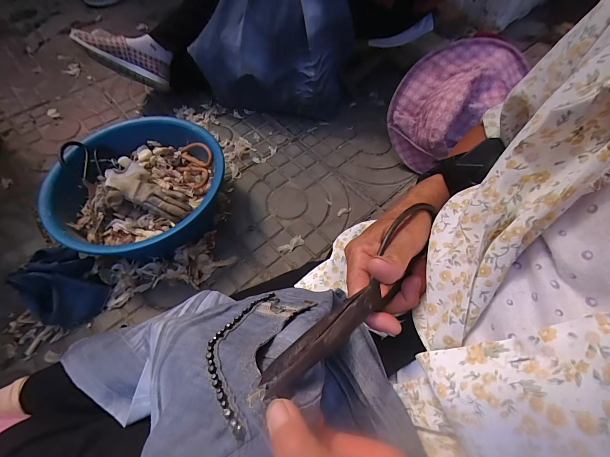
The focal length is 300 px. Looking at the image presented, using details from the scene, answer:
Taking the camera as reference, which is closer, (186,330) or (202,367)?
(202,367)

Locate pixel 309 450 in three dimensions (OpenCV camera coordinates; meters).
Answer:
(0.002, 0.112, 0.153)

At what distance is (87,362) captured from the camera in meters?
0.411

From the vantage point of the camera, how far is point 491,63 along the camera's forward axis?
580 millimetres

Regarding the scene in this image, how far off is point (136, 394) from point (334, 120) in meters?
0.737

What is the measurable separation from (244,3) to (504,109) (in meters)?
0.619

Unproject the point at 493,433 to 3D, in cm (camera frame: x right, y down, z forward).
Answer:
(9.8, 10.7, 15.7)

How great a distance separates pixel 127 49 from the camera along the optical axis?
73.9 centimetres

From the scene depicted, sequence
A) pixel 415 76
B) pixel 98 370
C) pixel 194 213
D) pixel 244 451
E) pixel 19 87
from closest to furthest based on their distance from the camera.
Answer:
1. pixel 244 451
2. pixel 98 370
3. pixel 194 213
4. pixel 415 76
5. pixel 19 87

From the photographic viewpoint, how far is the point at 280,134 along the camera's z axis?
31.97 inches

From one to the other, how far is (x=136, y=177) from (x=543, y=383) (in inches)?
25.57

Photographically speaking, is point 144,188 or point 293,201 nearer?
point 144,188

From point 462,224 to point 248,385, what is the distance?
180 mm

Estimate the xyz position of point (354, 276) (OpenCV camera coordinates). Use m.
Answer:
(0.040, 0.039, 0.246)

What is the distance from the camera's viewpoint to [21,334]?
1.823 ft

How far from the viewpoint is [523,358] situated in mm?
162

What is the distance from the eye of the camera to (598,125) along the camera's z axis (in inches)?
6.21

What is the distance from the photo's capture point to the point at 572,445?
0.419 ft

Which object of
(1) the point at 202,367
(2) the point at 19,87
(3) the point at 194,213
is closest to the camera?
(1) the point at 202,367

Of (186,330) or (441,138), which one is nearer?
(186,330)

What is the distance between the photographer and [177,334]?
257mm

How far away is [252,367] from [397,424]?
0.140m

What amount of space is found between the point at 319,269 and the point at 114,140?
579mm
